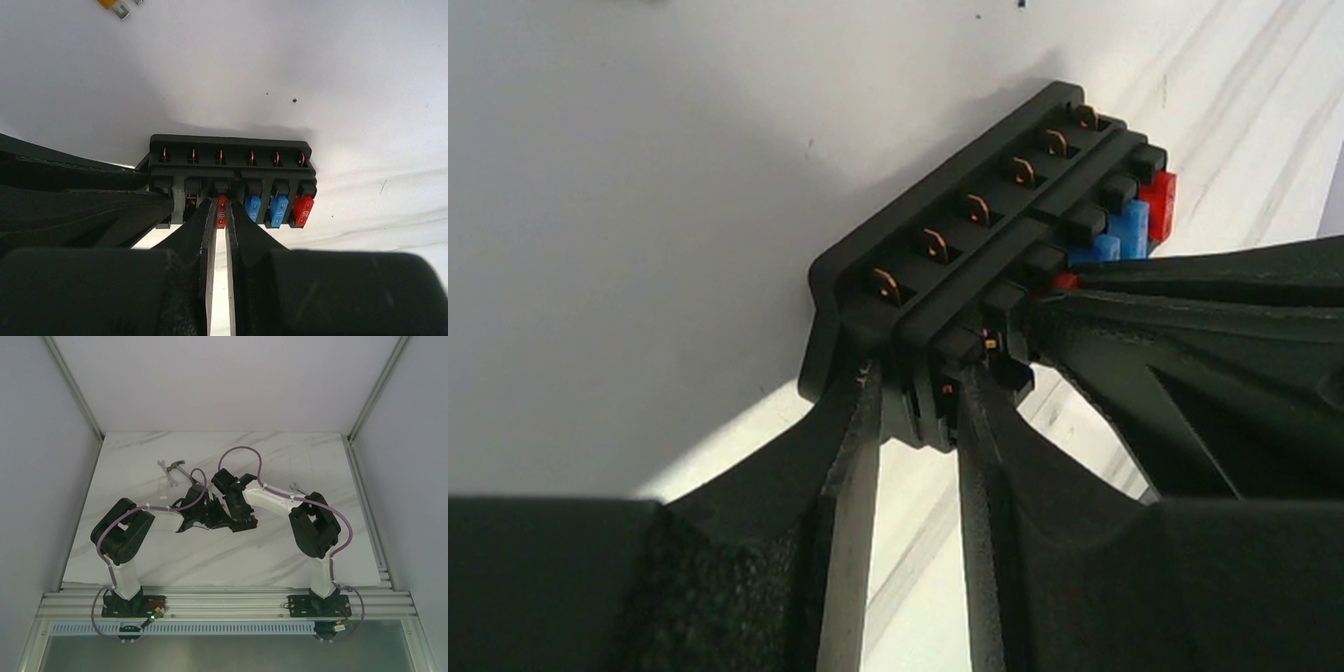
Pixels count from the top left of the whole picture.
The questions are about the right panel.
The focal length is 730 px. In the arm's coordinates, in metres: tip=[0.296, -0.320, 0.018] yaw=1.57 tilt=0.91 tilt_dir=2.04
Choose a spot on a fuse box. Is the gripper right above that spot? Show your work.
Fuse box: pixel (970, 231)
Going straight down, the gripper lands at: (888, 367)
Offset right in the image ≈ 0.026 m
Offset up in the image ≈ 0.022 m
Image right, in the arm's axes = (cos(yaw), sin(yaw)) = (cos(1.57), sin(1.57)) = (0.001, 1.000)
Image up, in the arm's axes = (-sin(yaw), cos(yaw)) = (-1.000, 0.001)
Move = offset right · image right + offset up · image up = 0.026 · (0.001, 1.000) + 0.022 · (-1.000, 0.001) = (-0.022, 0.026) m
New position = tip + move = (0.296, -0.320) + (-0.022, 0.026) = (0.274, -0.294) m
Distance to move = √((-0.022)² + 0.026²) = 0.034 m
Lined up (within 0.02 m)? 0.034 ≥ 0.02, so no
